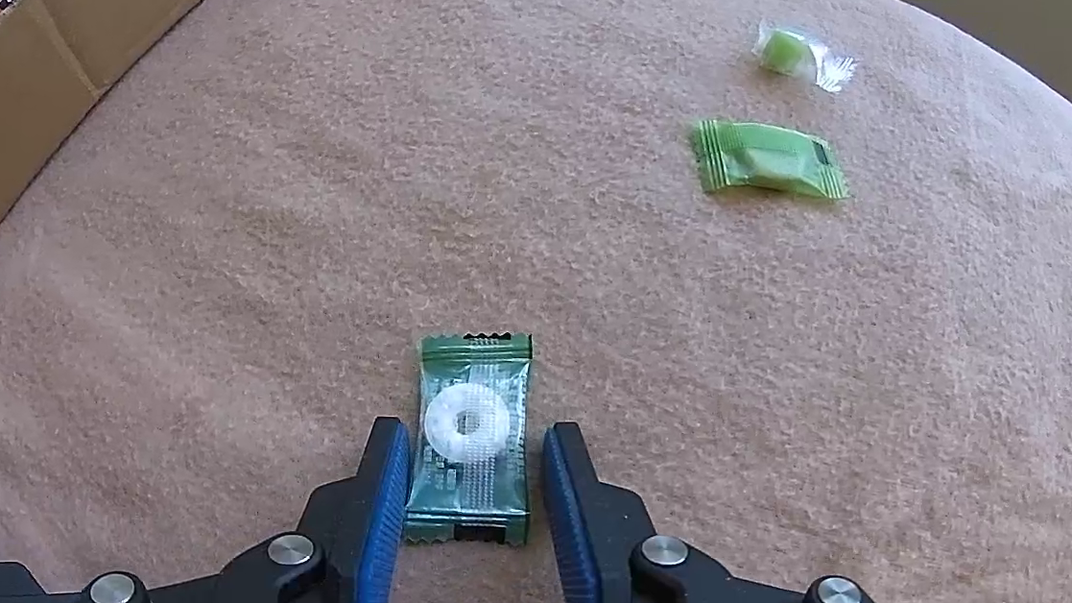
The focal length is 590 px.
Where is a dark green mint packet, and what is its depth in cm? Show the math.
Pixel: (471, 442)
Endpoints: (417, 436), (524, 439)
Apparent size = √((524 − 417)² + (439 − 436)²) = 107 px
Real size ≈ 2.2 cm
Distance = focal length × real size ÷ apparent size = 590 × 2.2 ÷ 107 = 12.1 cm
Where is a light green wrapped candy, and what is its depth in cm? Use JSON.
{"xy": [769, 160], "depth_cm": 14.8}
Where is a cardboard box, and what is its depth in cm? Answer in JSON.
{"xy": [15, 67], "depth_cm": 14.5}
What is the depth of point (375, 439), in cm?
11.0
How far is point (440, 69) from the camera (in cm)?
17.8
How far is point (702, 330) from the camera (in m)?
0.13
